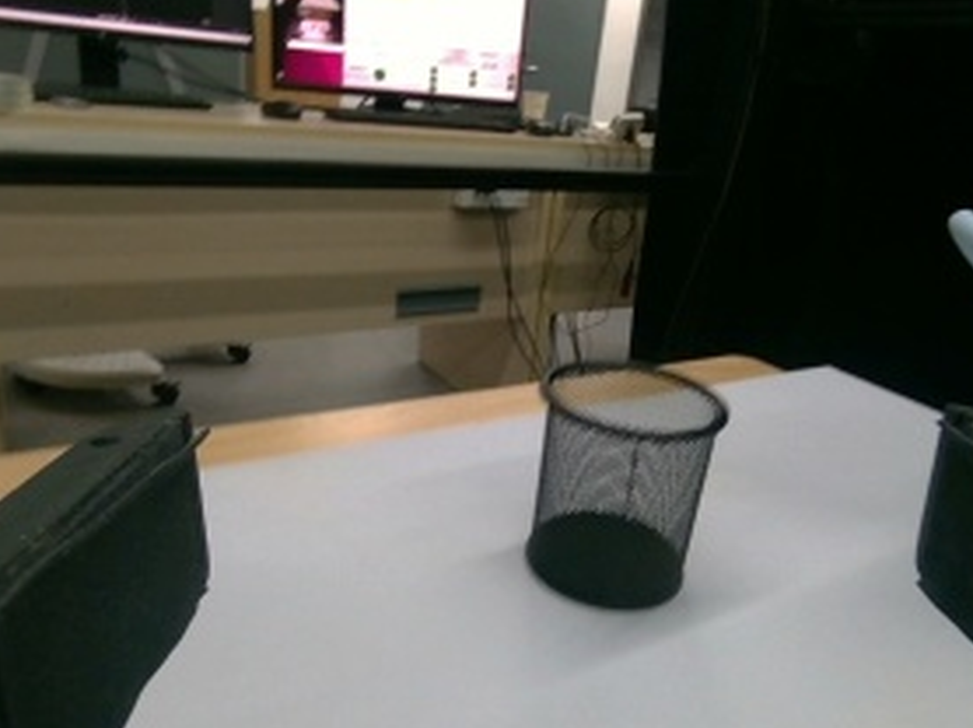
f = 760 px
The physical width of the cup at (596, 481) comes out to 7.4 cm.
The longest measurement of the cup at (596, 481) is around 12.5 cm.
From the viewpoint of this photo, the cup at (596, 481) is 34.6 cm away.
